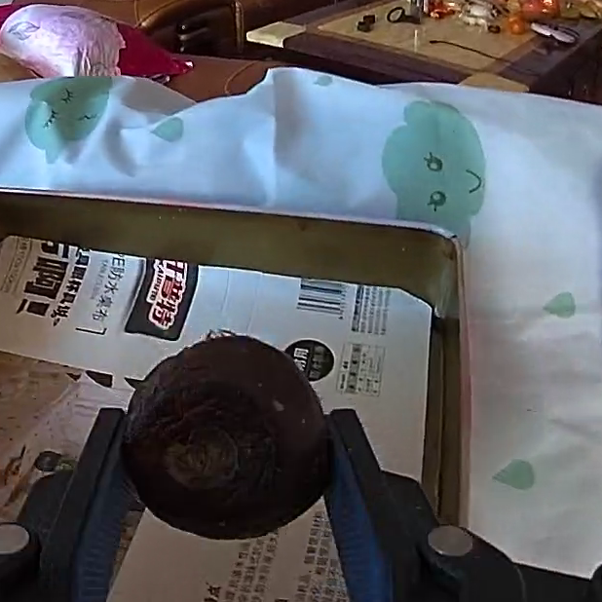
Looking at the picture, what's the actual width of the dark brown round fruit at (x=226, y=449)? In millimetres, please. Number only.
38
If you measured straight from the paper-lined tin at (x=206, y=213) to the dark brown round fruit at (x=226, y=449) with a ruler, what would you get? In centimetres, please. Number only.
13.0
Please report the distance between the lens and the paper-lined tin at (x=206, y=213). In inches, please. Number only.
8.7
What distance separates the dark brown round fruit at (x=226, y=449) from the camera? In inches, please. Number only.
4.1
